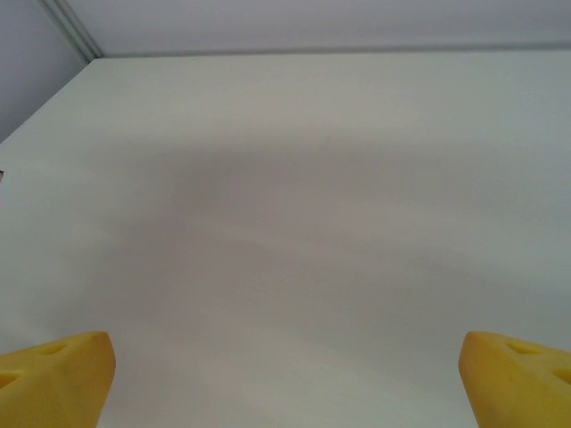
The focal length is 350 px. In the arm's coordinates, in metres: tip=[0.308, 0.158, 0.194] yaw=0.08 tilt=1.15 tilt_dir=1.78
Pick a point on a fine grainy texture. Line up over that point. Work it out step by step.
Fine grainy texture: at (288, 232)
Spot straight below the gripper: below the picture
Error right in the picture ≈ -0.053 m
Error up in the picture ≈ 0.168 m
Picture right, in the arm's axes = (cos(yaw), sin(yaw)) = (cos(0.08), sin(0.08)) = (0.997, 0.080)
Picture up, in the arm's axes = (-sin(yaw), cos(yaw)) = (-0.080, 0.997)
Move = error right × picture right + error up × picture up = -0.053 × (0.997, 0.080) + 0.168 × (-0.080, 0.997) = (-0.066, 0.163) m
Target = tip + move = (0.308, 0.158) + (-0.066, 0.163) = (0.242, 0.321) m
Distance to move = √((-0.066)² + 0.163²) = 0.176 m
Lined up already (within 0.02 m)? 0.176 ≥ 0.02, so no
